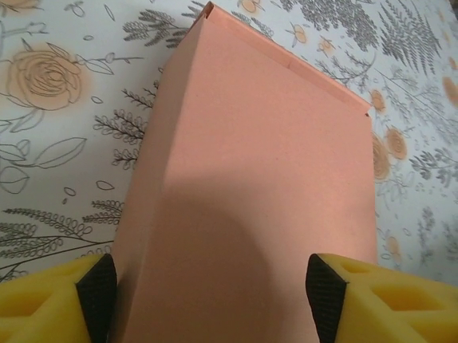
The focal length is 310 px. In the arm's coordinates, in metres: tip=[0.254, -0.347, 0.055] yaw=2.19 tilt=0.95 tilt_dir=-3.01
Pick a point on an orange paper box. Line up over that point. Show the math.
Orange paper box: pixel (253, 180)
Where the gripper would land: (208, 268)
Error right in the image ≈ 0.018 m
Error up in the image ≈ 0.030 m
Image right, in the arm's axes = (cos(yaw), sin(yaw)) = (cos(2.19), sin(2.19)) = (-0.580, 0.814)
Image up, in the arm's axes = (-sin(yaw), cos(yaw)) = (-0.814, -0.580)
Move = error right × image right + error up × image up = 0.018 × (-0.580, 0.814) + 0.030 × (-0.814, -0.580) = (-0.035, -0.003) m
New position = tip + move = (0.254, -0.347) + (-0.035, -0.003) = (0.219, -0.350) m
Length of the move = √((-0.035)² + (-0.003)²) = 0.035 m
Lined up already (within 0.02 m)? 0.035 ≥ 0.02, so no
